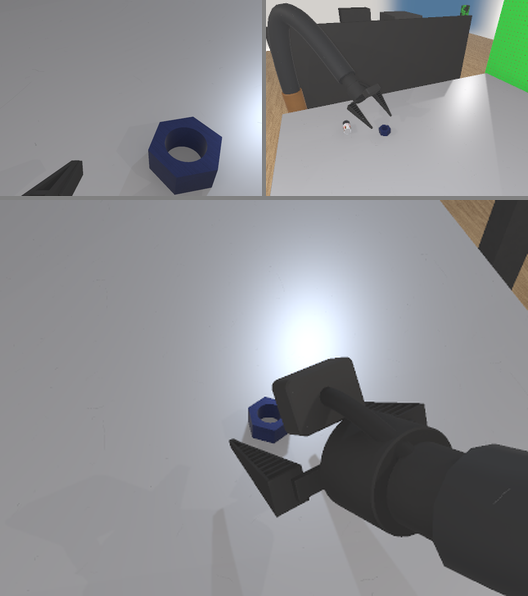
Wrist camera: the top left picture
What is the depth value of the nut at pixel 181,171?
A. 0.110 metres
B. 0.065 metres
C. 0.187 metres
A.
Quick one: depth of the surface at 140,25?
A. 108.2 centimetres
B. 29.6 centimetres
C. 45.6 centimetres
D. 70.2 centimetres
B.
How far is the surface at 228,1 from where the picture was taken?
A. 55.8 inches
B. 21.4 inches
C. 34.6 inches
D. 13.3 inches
D.
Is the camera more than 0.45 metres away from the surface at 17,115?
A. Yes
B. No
B.
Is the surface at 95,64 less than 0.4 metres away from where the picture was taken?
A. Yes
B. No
A.
